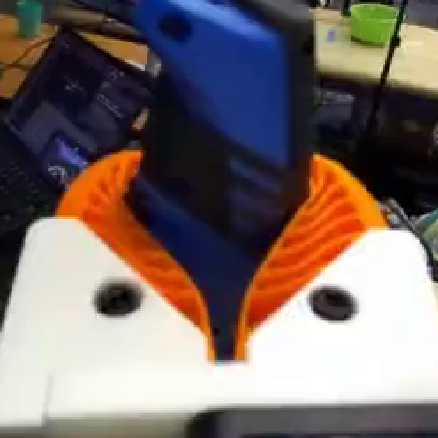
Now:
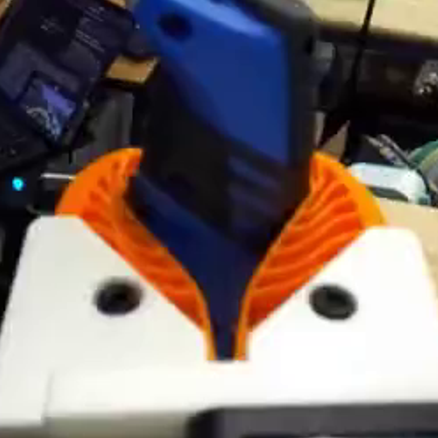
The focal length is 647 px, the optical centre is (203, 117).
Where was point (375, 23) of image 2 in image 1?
[393, 77]
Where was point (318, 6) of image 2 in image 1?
[338, 55]
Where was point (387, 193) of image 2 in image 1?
hidden
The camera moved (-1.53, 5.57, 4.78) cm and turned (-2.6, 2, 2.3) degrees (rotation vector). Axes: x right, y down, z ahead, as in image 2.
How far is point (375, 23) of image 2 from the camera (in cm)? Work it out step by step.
Same point in image 1: (393, 77)
Lens distortion: small
Without the rotation = (393, 77) rotated by (2.6, -2, -2.3) degrees = (367, 41)
Parallax in y = 41 - 23 = 18 px
Pixels from centre = 41 - 117 = -76 px
Depth = (focal length * move down - pixels from centre * move ahead) / parallax = (647 * 5.57 - (-76) * 4.78) / 18 = (3603.79 - (-363.28)) / 18 = 3967.07 / 18 = 220.4 cm
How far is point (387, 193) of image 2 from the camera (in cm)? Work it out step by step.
Same point in image 1: hidden, so can't triangulate
Depth ≈ 99.7 cm
